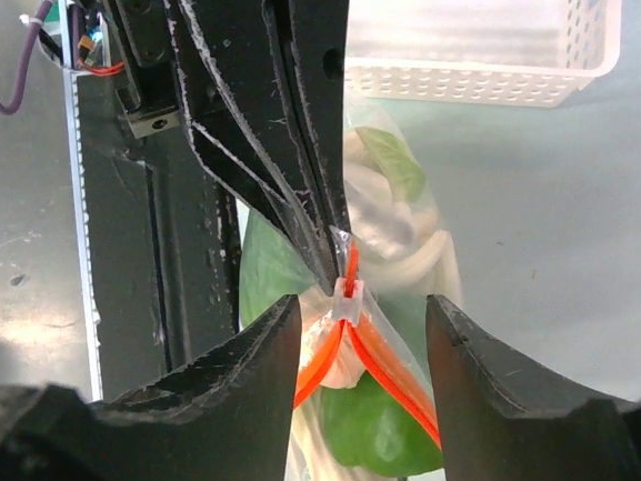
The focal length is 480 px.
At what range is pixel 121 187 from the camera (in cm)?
43.9

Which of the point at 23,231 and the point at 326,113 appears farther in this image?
the point at 23,231

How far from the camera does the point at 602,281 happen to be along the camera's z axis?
376mm

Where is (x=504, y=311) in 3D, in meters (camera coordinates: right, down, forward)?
(0.154, 0.059, 0.385)

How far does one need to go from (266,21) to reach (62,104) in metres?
0.399

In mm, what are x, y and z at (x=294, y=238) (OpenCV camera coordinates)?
(-9, -1, 179)

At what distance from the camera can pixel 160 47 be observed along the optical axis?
0.150 metres

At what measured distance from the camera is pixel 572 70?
1.047 feet

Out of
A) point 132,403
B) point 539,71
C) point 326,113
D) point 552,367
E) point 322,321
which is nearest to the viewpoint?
point 132,403

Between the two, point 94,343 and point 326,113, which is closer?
point 326,113

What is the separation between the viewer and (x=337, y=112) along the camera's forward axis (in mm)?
153

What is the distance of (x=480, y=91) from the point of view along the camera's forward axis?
37.0 cm

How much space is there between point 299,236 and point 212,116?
0.170 ft

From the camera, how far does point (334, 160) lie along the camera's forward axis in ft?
0.517

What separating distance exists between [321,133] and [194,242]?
297 mm

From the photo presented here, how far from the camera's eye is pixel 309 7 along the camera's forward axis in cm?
13.1

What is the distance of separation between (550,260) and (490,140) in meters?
0.114

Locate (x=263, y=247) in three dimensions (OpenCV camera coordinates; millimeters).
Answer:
(-28, 3, 242)

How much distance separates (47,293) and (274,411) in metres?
0.408

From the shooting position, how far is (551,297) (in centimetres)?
38.1

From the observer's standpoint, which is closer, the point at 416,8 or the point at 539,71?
the point at 539,71

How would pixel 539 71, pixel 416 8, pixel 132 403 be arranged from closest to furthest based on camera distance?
pixel 132 403
pixel 539 71
pixel 416 8

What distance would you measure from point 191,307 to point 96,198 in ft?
0.429
